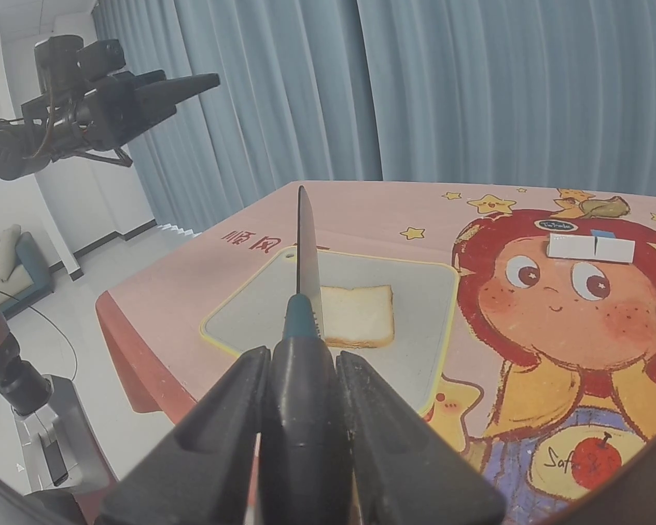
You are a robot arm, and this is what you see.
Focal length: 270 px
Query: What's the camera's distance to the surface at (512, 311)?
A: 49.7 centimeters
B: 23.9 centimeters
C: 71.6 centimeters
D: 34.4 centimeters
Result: B
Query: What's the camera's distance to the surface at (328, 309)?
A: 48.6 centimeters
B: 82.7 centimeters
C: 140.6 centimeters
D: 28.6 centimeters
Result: D
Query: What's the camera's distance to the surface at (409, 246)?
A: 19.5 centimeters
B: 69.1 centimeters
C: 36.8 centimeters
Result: C
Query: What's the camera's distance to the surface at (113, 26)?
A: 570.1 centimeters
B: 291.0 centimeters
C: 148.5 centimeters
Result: C
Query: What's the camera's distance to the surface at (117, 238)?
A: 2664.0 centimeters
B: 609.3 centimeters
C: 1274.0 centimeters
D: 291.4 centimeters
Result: D
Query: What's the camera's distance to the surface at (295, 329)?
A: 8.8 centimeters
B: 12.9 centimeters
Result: A
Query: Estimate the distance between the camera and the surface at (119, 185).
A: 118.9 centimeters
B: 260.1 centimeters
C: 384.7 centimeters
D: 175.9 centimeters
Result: B
